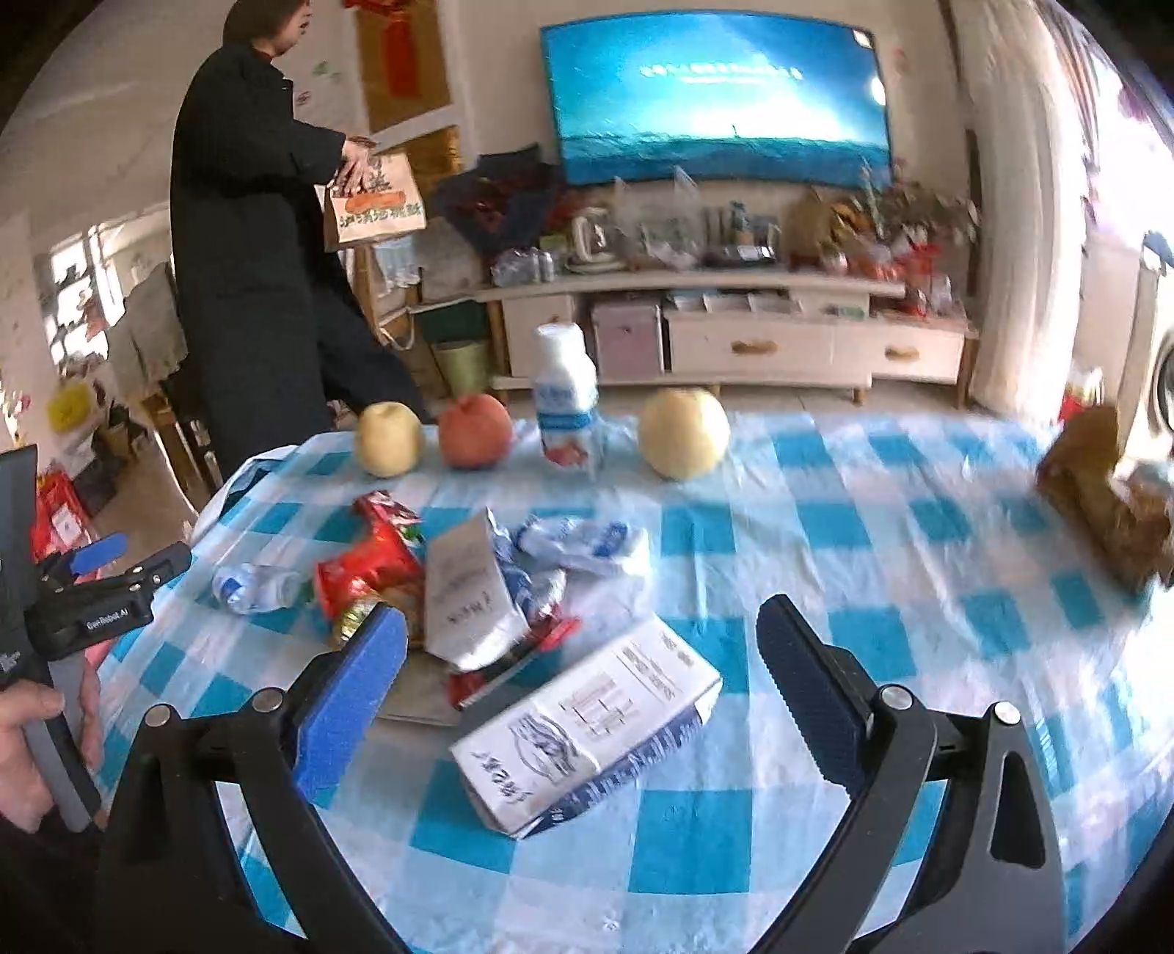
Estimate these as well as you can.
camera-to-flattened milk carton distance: 17.9 cm
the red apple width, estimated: 7.6 cm
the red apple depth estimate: 42.0 cm
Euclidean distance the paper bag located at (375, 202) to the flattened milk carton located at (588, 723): 87.5 cm
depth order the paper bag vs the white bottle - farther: the paper bag
